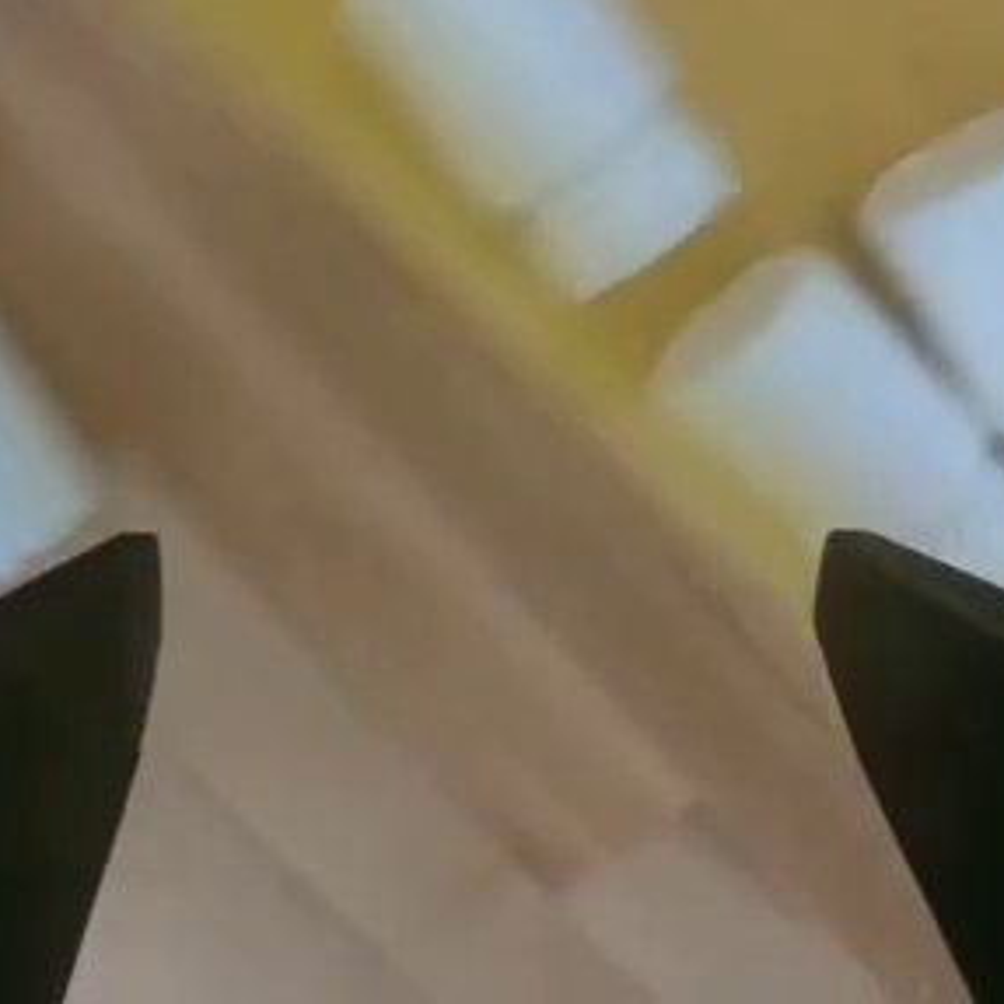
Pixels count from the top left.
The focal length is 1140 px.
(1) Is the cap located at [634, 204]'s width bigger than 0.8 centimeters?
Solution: Yep
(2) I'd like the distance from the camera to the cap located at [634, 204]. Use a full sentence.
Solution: The cap located at [634, 204] is at a depth of 19.5 centimeters.
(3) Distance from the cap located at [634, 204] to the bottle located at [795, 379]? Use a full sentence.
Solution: A string stretched from the bottle located at [795, 379] to the cap located at [634, 204] would measure 4.2 centimeters.
